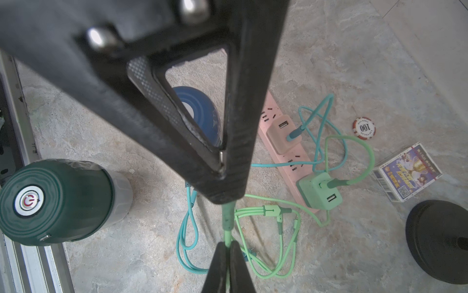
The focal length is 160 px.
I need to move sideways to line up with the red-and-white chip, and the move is 252 millimetres right.
